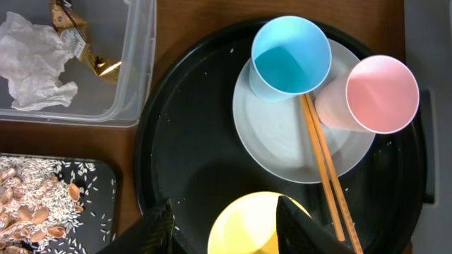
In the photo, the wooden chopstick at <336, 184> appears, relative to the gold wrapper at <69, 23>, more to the right.
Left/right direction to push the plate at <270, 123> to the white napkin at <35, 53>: left.
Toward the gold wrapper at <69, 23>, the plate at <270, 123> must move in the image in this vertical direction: up.
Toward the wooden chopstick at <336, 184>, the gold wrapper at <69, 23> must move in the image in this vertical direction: down.
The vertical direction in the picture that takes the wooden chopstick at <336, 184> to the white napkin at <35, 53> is up.
